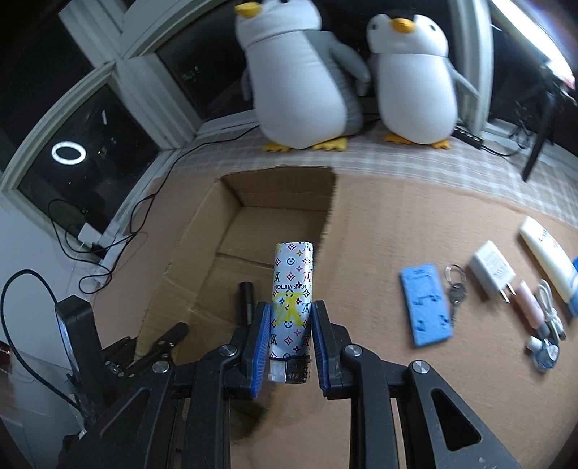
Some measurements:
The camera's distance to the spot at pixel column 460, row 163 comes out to 23.7 cm.
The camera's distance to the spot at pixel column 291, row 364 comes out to 10.4 cm.
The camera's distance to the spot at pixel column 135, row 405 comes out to 4.5 cm.
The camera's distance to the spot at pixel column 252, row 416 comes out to 17.4 cm.
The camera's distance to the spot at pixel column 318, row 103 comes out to 26.2 cm.
